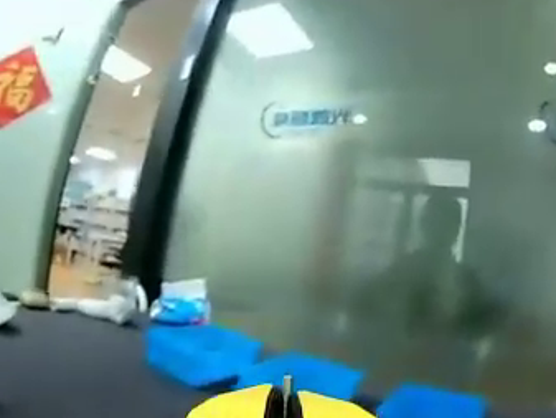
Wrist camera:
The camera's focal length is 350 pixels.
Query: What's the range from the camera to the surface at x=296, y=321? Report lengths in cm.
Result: It's roughly 71.7 centimeters from the lens.
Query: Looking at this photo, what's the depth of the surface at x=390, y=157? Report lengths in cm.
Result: Roughly 67.7 centimeters from the viewpoint.
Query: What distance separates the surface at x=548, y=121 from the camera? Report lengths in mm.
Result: It's roughly 504 millimeters from the lens.
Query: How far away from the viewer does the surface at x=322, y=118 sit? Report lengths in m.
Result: About 0.787 meters.
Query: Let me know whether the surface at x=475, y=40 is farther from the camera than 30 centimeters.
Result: yes
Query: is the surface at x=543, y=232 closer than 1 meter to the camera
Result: yes
